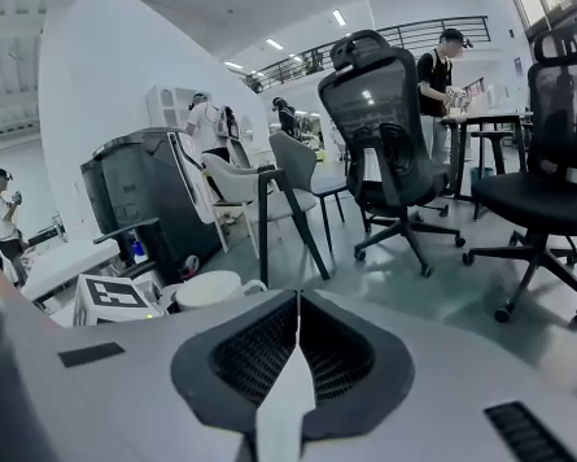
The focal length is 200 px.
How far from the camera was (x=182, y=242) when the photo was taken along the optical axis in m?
1.318

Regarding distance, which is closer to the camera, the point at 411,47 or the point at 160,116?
the point at 160,116

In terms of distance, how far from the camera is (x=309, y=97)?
5098mm

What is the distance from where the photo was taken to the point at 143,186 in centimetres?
107.8

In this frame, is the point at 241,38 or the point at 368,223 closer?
the point at 368,223

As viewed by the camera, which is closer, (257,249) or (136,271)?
(136,271)

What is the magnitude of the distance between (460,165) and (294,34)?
6504 mm

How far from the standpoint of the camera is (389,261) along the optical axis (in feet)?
3.512

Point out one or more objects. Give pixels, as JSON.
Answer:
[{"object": "cup", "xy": [206, 288]}]

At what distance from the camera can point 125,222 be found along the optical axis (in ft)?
3.999

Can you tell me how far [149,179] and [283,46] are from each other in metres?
6.725

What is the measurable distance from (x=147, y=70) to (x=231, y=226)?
255.5 cm

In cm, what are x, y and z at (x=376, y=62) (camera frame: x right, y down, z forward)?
(32.9, -61.5, 52.4)

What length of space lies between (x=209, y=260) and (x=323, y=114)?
5426 mm

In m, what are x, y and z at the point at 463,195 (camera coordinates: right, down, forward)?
(1.622, -0.269, 1.419)

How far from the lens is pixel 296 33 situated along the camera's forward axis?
167.90 inches

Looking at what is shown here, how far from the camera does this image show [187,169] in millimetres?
1358

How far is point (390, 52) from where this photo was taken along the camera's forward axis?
46.0cm
